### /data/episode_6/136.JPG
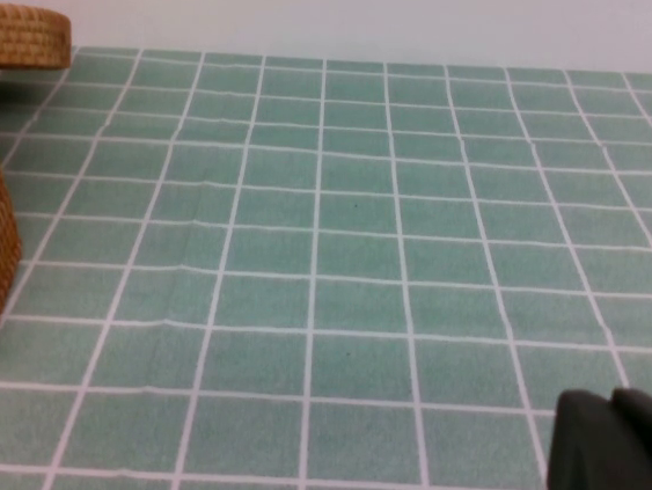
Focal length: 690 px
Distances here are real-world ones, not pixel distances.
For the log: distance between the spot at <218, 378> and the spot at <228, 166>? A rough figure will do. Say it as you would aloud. One hundred sixty-six millimetres.
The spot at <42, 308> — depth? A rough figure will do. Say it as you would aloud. Three hundred thirty-three millimetres.
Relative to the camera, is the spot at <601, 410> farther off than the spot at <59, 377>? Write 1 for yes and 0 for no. 0
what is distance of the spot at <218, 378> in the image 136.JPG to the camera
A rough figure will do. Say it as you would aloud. Three hundred nine millimetres.
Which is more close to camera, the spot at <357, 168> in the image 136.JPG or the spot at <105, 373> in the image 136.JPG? The spot at <105, 373> in the image 136.JPG.
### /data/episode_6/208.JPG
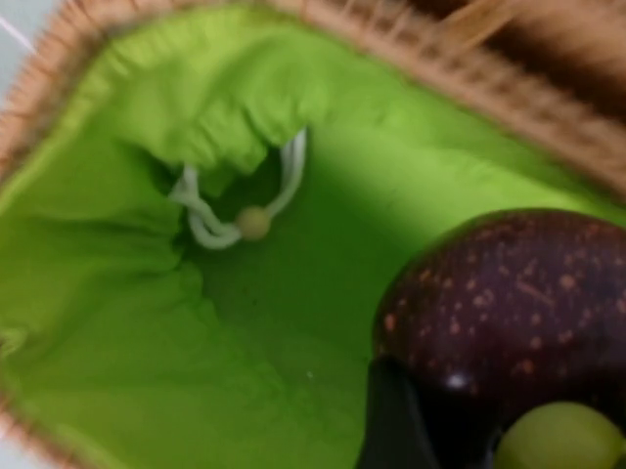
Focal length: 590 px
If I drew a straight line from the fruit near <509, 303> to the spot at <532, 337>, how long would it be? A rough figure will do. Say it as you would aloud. Six millimetres.
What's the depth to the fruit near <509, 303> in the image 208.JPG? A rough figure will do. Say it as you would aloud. Ninety-three millimetres.
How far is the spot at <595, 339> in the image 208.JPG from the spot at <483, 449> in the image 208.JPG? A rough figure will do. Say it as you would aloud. Twenty-four millimetres.
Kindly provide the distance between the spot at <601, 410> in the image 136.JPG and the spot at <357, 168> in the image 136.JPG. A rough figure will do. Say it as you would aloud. Three hundred forty-seven millimetres.
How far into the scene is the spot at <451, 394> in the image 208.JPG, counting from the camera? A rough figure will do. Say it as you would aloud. Ninety-two millimetres.
